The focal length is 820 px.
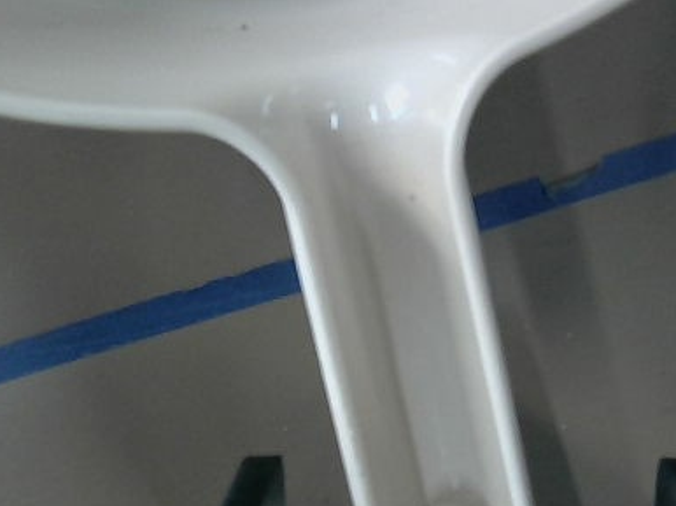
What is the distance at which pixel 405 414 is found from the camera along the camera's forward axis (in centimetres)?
14.8

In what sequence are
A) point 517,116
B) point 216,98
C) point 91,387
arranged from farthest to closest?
1. point 91,387
2. point 517,116
3. point 216,98

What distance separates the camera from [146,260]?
8.32 inches

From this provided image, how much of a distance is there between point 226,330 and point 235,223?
30 mm

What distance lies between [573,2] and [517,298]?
97mm

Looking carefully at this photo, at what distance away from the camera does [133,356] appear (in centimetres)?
22.0

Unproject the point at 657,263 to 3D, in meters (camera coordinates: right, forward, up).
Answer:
(0.087, 0.217, -0.003)

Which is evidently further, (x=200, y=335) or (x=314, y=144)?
(x=200, y=335)

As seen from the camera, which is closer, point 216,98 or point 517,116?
point 216,98

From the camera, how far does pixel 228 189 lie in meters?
0.206

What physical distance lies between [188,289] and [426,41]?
0.320 ft

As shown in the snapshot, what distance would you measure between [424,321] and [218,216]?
0.261ft

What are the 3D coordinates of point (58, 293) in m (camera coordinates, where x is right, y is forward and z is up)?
(-0.070, 0.214, -0.010)

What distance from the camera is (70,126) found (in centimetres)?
20.0

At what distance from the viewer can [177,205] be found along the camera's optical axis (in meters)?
0.207

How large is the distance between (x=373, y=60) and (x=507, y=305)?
96 mm

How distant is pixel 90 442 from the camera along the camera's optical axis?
22.9 cm

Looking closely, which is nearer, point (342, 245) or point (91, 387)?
point (342, 245)

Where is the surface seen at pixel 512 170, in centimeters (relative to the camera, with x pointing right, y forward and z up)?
(4.4, 20.7, 2.1)

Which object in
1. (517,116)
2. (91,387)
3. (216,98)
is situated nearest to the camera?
(216,98)

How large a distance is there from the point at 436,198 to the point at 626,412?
0.125 meters

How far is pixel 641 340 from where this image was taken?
0.225 m

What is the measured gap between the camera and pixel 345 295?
14.1 cm
